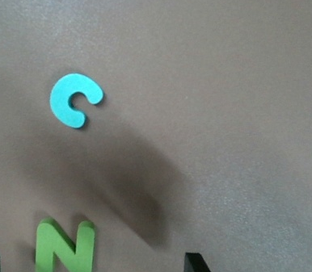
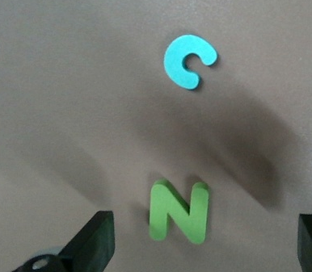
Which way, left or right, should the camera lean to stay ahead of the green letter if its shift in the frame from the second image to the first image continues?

left

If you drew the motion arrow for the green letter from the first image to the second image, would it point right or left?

right

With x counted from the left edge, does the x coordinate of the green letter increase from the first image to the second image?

yes

